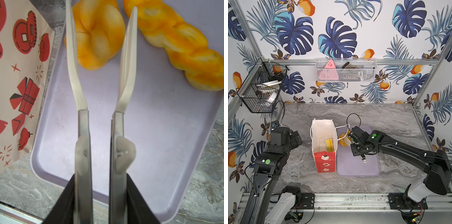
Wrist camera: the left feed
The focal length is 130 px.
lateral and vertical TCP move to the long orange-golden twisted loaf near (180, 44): 104 mm right, 86 mm up
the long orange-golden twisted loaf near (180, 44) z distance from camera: 176 mm
